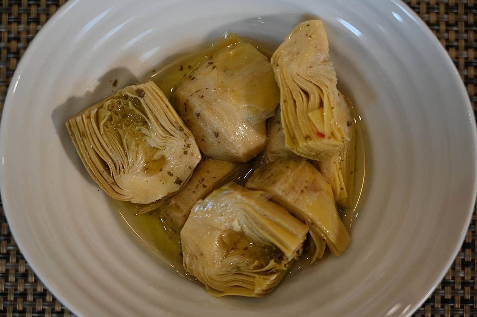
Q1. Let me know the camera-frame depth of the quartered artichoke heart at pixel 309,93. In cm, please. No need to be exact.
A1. 19

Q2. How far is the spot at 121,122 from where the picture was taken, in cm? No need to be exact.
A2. 20

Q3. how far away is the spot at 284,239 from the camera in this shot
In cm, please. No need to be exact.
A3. 19

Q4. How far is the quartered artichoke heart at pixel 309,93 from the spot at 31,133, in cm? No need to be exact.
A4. 10

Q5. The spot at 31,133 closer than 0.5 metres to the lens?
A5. yes

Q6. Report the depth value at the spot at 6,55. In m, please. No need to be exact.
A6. 0.23

